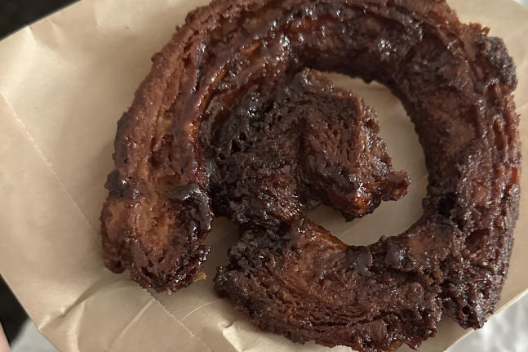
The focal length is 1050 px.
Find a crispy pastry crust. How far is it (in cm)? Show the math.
Pixel: (321, 153)
Endpoints: (117, 140), (518, 175)
Span in pixels = √((518 - 117)² + (175 - 140)²) = 403 px
True span ≈ 12.0 cm
Depth = focal length × true span / span in pixels = 1050 × 12.0 / 403 = 31.3 cm
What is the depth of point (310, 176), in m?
0.31
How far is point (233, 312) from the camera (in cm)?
31.2
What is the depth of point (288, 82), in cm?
32.4
